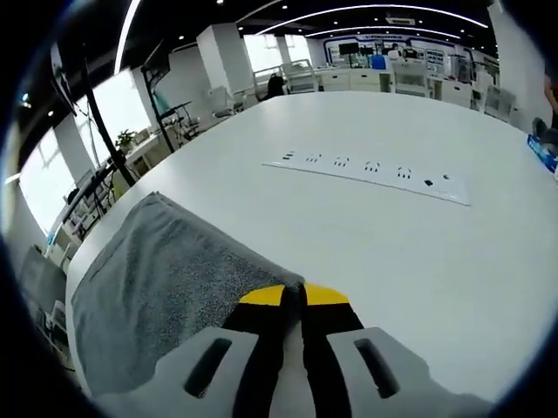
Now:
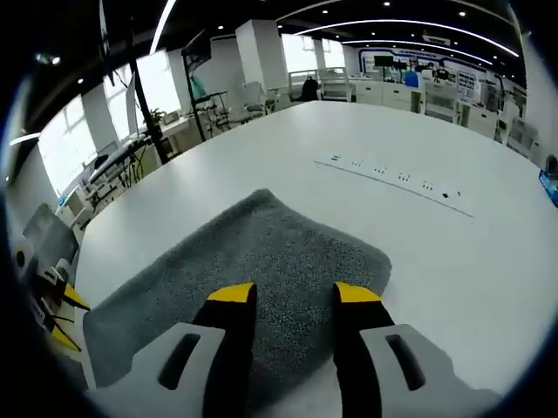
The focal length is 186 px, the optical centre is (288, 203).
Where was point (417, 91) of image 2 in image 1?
[385, 73]
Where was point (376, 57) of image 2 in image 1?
[341, 46]
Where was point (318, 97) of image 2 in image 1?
[284, 93]
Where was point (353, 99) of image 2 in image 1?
[320, 89]
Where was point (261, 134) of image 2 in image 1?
[216, 142]
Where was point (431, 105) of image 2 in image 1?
[401, 85]
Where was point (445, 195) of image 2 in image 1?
[428, 182]
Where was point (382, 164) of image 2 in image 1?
[344, 155]
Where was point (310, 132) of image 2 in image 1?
[265, 131]
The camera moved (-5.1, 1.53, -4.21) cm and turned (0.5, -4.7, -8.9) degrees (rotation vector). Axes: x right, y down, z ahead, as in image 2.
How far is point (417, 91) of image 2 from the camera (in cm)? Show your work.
Same point in image 1: (385, 73)
Lens distortion: too large to triangulate
Estimated depth ≈ 160.5 cm
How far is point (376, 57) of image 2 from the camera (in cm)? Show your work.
Same point in image 1: (341, 46)
Lens distortion: too large to triangulate
Estimated depth ≈ 363.5 cm
